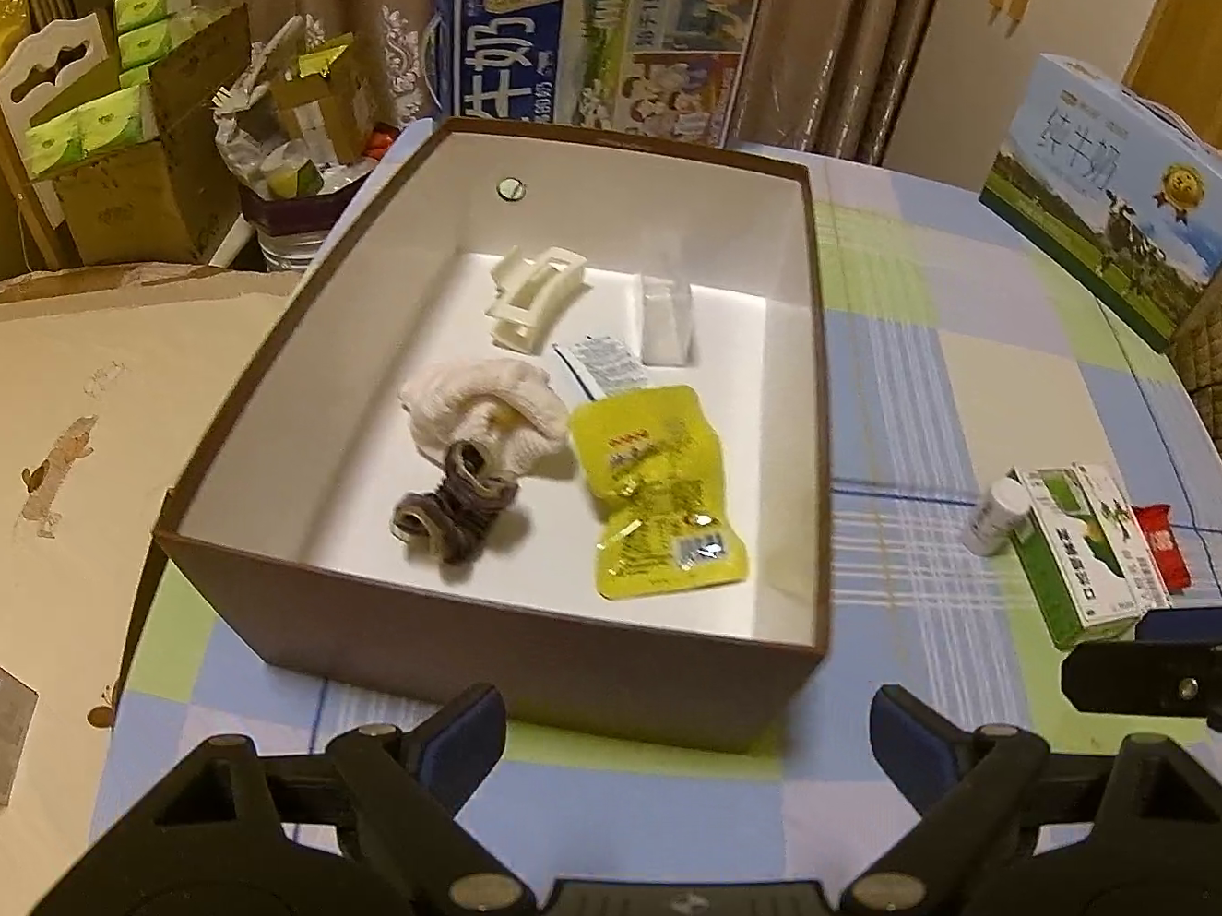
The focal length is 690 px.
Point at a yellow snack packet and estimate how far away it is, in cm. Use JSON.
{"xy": [646, 444], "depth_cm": 34.6}
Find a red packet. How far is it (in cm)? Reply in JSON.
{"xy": [1154, 515], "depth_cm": 41.1}
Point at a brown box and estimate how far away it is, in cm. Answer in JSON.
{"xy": [278, 511], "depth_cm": 28.9}
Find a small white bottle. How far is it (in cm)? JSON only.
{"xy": [1005, 506], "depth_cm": 36.2}
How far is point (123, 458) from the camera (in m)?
0.64
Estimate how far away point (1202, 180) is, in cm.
44.3
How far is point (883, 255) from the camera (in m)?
0.56
